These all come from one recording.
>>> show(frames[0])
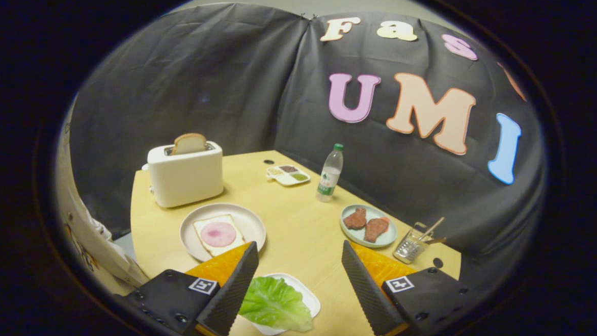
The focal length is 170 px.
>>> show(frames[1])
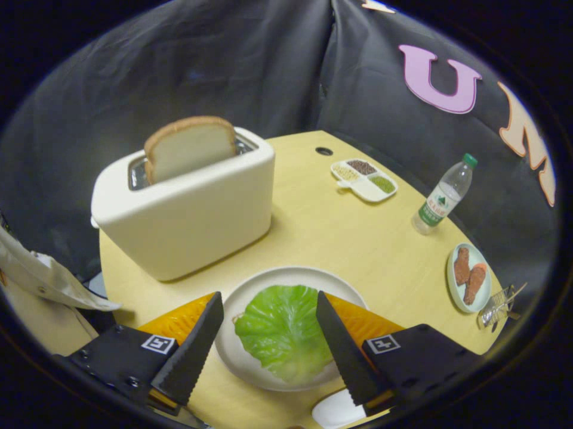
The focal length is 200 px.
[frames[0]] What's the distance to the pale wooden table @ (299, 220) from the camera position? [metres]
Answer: 0.471 m
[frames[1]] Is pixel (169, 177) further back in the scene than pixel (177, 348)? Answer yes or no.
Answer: Yes
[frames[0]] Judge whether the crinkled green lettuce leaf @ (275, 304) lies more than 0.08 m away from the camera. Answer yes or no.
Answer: Yes
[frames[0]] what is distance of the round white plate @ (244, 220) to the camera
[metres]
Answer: 0.404 m
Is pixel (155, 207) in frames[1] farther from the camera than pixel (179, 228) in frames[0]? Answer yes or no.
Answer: No
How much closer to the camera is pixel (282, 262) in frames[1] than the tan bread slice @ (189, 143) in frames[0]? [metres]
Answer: 0.073 m
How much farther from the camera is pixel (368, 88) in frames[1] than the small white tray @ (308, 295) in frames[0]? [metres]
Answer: 0.279 m
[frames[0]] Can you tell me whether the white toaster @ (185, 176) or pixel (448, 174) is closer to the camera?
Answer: The white toaster @ (185, 176)
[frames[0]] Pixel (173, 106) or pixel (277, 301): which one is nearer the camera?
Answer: Pixel (277, 301)
